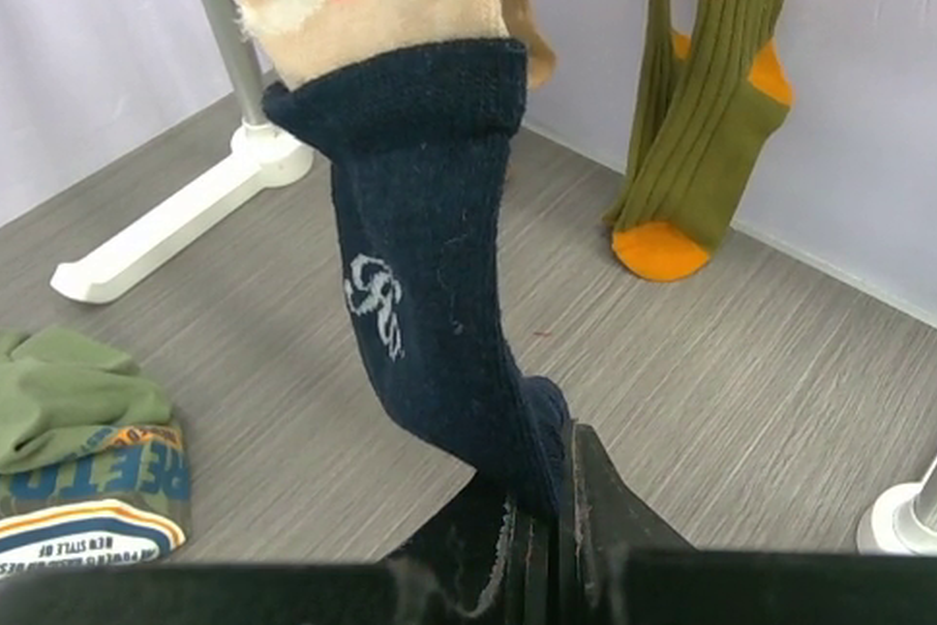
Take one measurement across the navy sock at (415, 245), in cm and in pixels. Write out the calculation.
True span ~ 5.1 cm
Opposite edges: (392, 52), (439, 448)
Span in pixels = sqrt((439 - 392)**2 + (448 - 52)**2) = 399 px
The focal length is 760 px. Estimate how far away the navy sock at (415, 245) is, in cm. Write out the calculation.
Distance = focal length * true span / span in pixels = 760 * 5.1 / 399 = 9.7 cm
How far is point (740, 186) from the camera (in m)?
0.491
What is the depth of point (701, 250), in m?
0.537
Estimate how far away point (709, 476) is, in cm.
44.2
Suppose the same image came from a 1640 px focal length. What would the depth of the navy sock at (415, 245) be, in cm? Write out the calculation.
Distance = focal length * true span / span in pixels = 1640 * 5.1 / 399 = 21.0 cm
